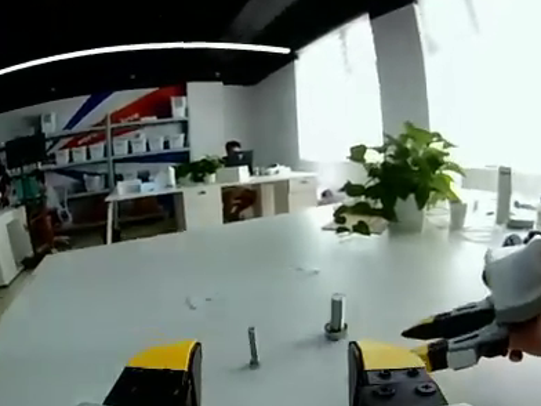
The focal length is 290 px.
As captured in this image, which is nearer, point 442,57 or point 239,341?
point 239,341

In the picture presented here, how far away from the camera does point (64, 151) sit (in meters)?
3.713

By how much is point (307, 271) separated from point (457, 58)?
2.499 m

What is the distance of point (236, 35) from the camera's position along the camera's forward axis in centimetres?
387.1

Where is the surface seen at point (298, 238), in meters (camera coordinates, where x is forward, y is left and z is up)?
(0.888, -0.087, -0.108)

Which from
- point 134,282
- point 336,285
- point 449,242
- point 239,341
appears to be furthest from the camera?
point 449,242

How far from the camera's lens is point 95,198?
398.0 cm

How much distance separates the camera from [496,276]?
18.8cm

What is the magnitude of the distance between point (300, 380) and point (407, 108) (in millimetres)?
2848

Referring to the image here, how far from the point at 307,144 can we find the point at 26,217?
3.966 m

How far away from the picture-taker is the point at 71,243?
3279mm

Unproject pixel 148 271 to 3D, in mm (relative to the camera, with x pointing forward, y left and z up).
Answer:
(671, 307, -170)

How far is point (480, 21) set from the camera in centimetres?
159.5

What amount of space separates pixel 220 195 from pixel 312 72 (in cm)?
234.9

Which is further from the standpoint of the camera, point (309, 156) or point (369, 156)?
point (309, 156)

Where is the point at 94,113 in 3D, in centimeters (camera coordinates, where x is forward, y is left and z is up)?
(400.4, 289.6, 149.4)

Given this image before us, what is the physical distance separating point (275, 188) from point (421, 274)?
2862mm

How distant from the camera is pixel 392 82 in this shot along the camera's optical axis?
266.2 centimetres

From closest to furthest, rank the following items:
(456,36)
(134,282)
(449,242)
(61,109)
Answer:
(134,282) → (449,242) → (456,36) → (61,109)

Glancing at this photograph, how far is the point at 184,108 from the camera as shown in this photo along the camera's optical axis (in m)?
4.506

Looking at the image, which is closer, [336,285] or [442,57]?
[336,285]

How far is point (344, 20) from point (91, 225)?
463.2cm

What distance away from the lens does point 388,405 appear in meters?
0.060
